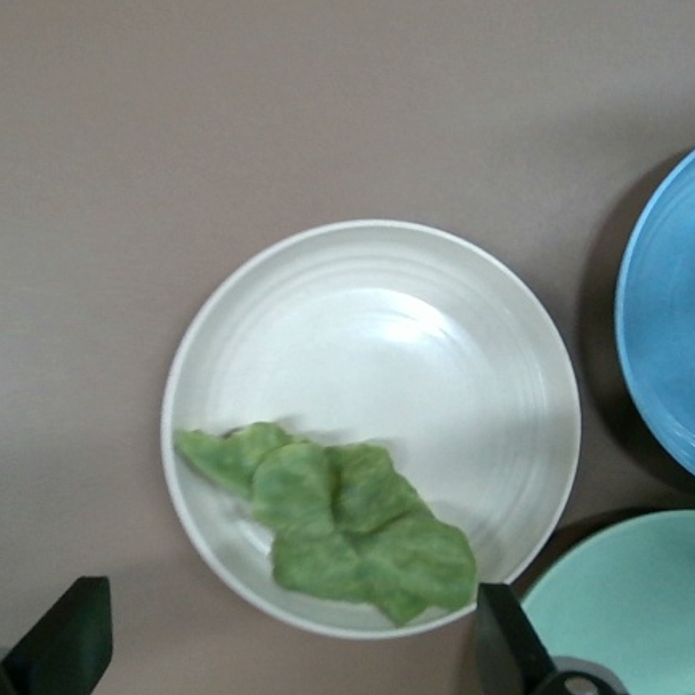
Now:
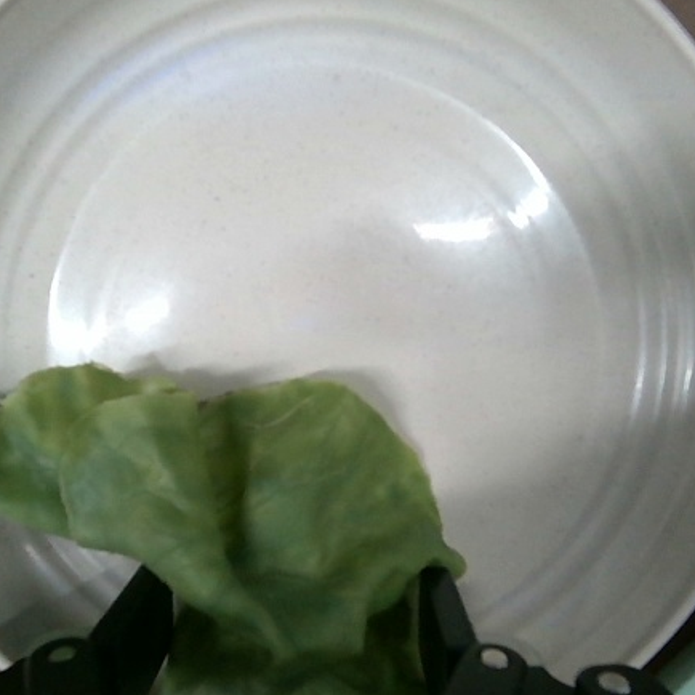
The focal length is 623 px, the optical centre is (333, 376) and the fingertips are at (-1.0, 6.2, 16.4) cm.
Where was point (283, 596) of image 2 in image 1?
[355, 537]
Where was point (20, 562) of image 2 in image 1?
[222, 505]
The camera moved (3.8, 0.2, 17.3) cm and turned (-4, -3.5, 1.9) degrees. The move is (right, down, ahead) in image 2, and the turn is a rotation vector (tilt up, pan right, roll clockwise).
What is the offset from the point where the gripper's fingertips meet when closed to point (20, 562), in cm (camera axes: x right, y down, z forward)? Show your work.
Same point in image 1: (222, 505)
Lens distortion: small
With the camera's turn undone = (222, 505) rotated by (4, 3.5, -1.9) degrees = (266, 462)
Parallax in x = 266 - 20 = 246 px
Pixels from centre = 266 - 333 = -67 px
Depth = (focal length · move right - pixels from centre · move ahead) / parallax = (623 · 3.8 - (-67) · 17.3) / 246 = (2367.4 - (-1159.1)) / 246 = 3526.5 / 246 = 14.3 cm
Right of the camera = (x - centre x) · depth / focal length = (20 - 333) · 14.3 / 623 = -7.2 cm
Down from the camera = (y - centre y) · depth / focal length = (562 - 376) · 14.3 / 623 = 4.3 cm
From the fingertips = (right, down, depth) - fingertips = (-7.2, 4.3, 14.3) - (-1.0, 6.2, 16.4) = (-6.2, -1.9, -2.1) cm
Would closing now pinch that exact spot? no
